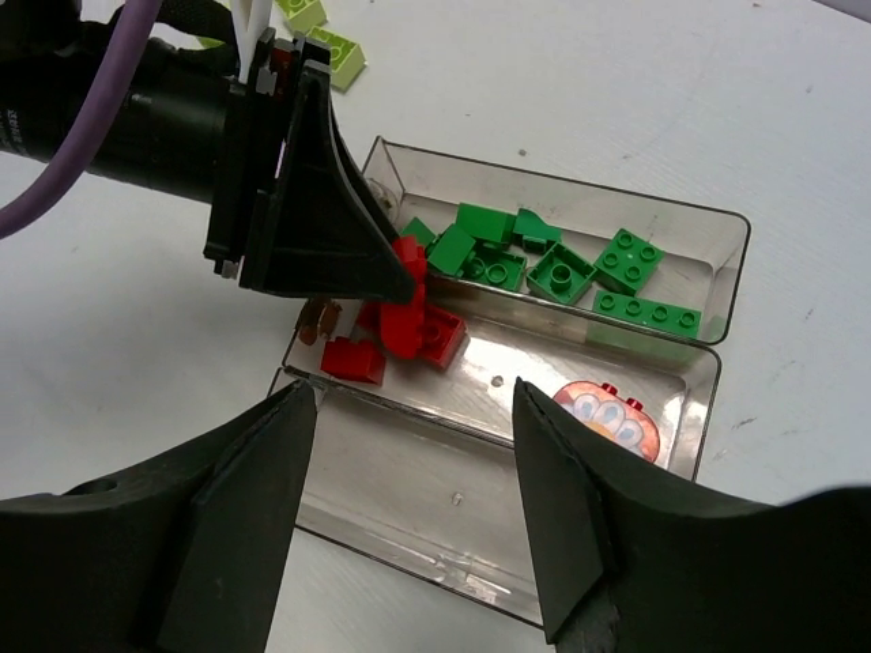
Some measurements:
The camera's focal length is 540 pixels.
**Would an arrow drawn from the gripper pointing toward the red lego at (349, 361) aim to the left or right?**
left

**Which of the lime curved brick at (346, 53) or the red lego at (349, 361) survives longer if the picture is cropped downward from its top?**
the red lego

